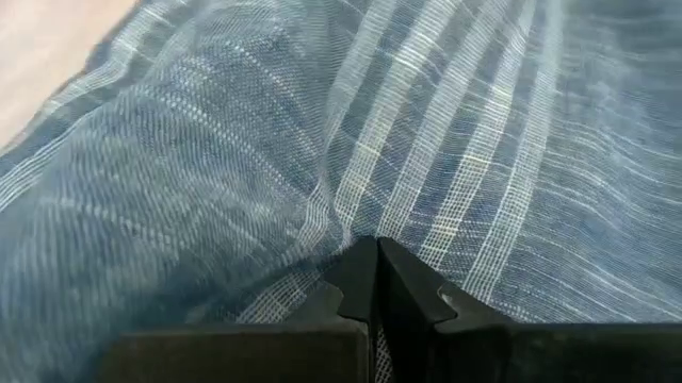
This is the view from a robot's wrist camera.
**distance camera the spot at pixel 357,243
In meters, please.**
About 0.101 meters from the camera.

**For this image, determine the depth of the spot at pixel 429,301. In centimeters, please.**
About 6.5 centimeters.

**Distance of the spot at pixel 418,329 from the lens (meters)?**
Somewhere near 0.065 meters.

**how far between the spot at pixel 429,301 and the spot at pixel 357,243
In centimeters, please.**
~3.8 centimeters

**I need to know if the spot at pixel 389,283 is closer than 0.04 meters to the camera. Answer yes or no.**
No

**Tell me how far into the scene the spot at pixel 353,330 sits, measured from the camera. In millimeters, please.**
Roughly 35 millimeters from the viewpoint.

